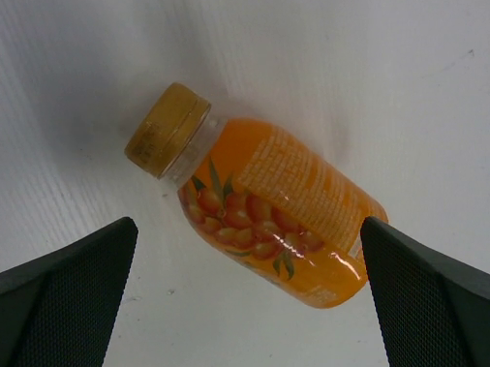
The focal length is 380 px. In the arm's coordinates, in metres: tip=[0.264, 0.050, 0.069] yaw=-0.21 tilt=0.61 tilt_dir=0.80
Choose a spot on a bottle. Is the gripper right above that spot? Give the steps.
Bottle: at (277, 225)
Where the gripper would land: (239, 241)
Error right in the picture: about 0.014 m
Error up in the picture: about 0.007 m
Picture right, in the arm's axes = (cos(yaw), sin(yaw)) = (cos(-0.21), sin(-0.21)) = (0.978, -0.208)
Picture up, in the arm's axes = (-sin(yaw), cos(yaw)) = (0.208, 0.978)
Move = error right * picture right + error up * picture up = 0.014 * (0.978, -0.208) + 0.007 * (0.208, 0.978) = (0.015, 0.004) m
Goal = tip + move = (0.264, 0.050) + (0.015, 0.004) = (0.279, 0.054) m
Distance to move = sqrt(0.015^2 + 0.004^2) = 0.016 m
Lined up (within 0.02 m)? 0.016 < 0.02, so yes
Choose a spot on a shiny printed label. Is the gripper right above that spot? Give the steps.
Shiny printed label: at (306, 191)
Where the gripper would land: (239, 241)
Error right in the picture: about 0.028 m
Error up in the picture: about 0.018 m
Picture right, in the arm's axes = (cos(yaw), sin(yaw)) = (cos(-0.21), sin(-0.21)) = (0.978, -0.208)
Picture up, in the arm's axes = (-sin(yaw), cos(yaw)) = (0.208, 0.978)
Move = error right * picture right + error up * picture up = 0.028 * (0.978, -0.208) + 0.018 * (0.208, 0.978) = (0.031, 0.012) m
Goal = tip + move = (0.264, 0.050) + (0.031, 0.012) = (0.295, 0.062) m
Distance to move = sqrt(0.031^2 + 0.012^2) = 0.033 m
Lined up (within 0.02 m)? 0.033 >= 0.02, so no
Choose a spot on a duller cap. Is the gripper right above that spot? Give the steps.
Duller cap: at (168, 130)
Where the gripper would land: (239, 241)
Error right in the picture: about -0.022 m
Error up in the picture: about 0.042 m
Picture right, in the arm's axes = (cos(yaw), sin(yaw)) = (cos(-0.21), sin(-0.21)) = (0.978, -0.208)
Picture up, in the arm's axes = (-sin(yaw), cos(yaw)) = (0.208, 0.978)
Move = error right * picture right + error up * picture up = -0.022 * (0.978, -0.208) + 0.042 * (0.208, 0.978) = (-0.013, 0.046) m
Goal = tip + move = (0.264, 0.050) + (-0.013, 0.046) = (0.251, 0.096) m
Distance to move = sqrt((-0.013)^2 + 0.046^2) = 0.048 m
Lined up (within 0.02 m)? 0.048 >= 0.02, so no
